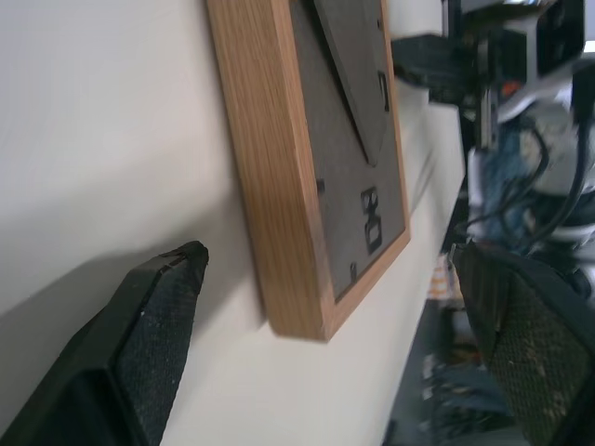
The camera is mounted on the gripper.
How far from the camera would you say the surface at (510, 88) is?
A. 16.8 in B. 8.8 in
B.
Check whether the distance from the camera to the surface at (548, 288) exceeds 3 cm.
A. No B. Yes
B.
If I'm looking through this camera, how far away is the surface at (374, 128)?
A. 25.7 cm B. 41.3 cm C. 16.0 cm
C.
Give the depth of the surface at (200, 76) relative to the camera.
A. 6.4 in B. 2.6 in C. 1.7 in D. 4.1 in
D.
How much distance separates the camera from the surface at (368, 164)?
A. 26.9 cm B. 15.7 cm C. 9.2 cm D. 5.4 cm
B.
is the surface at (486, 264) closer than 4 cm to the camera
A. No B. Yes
A.
